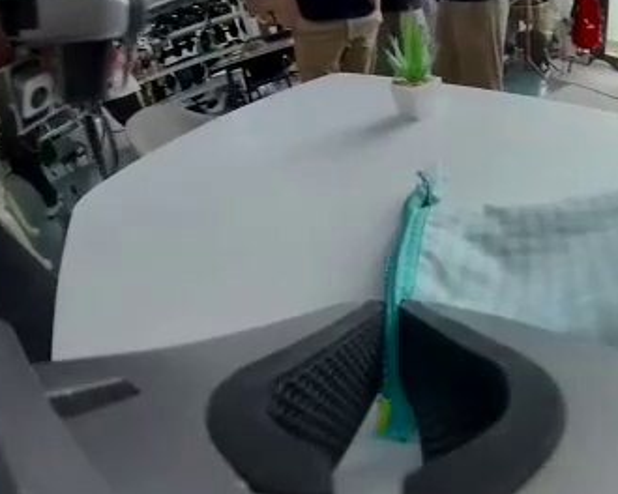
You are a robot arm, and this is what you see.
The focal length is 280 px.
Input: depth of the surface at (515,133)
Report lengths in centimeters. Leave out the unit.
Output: 22.7
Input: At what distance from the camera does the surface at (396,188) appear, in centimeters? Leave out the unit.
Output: 23.3
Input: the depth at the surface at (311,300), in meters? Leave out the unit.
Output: 0.187
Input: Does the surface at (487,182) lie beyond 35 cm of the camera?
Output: Nope.
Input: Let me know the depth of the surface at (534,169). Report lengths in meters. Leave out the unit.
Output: 0.186
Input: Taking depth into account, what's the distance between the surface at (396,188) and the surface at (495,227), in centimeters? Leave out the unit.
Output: 9.5
